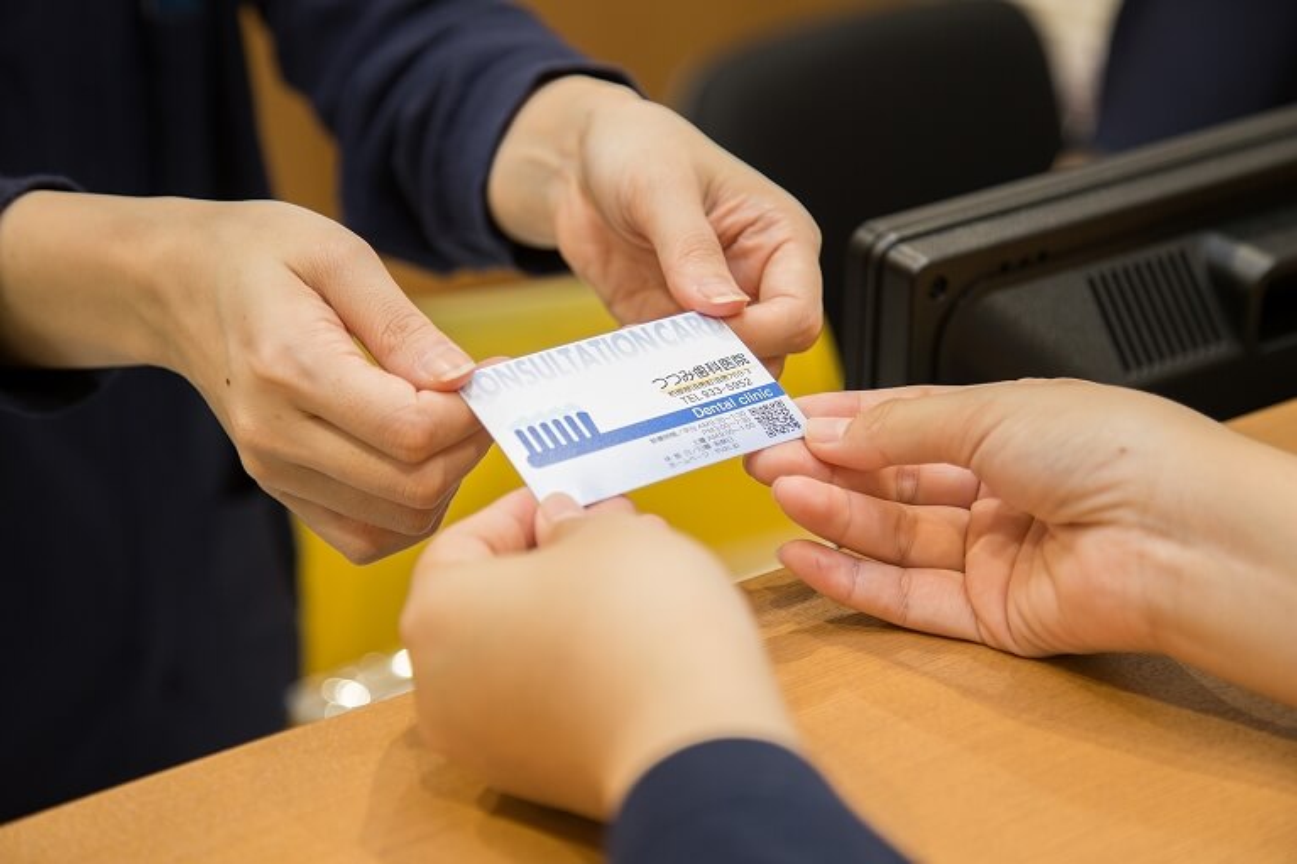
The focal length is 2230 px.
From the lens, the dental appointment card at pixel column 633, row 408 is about 71.5 cm away.
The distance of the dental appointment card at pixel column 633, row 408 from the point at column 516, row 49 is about 27.4 cm.
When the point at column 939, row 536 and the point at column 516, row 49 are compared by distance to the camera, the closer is the point at column 939, row 536.
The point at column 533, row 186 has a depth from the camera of 91.0 cm.
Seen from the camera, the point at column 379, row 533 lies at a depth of 76.6 cm.
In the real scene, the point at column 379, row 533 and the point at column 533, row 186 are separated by 20.2 cm, point to point.
